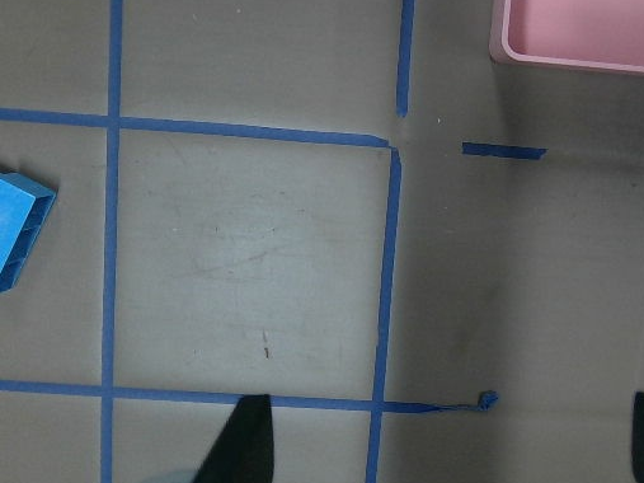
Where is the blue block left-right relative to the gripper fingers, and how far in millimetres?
left by 320

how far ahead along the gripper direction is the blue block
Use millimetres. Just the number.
309

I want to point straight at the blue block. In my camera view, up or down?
up

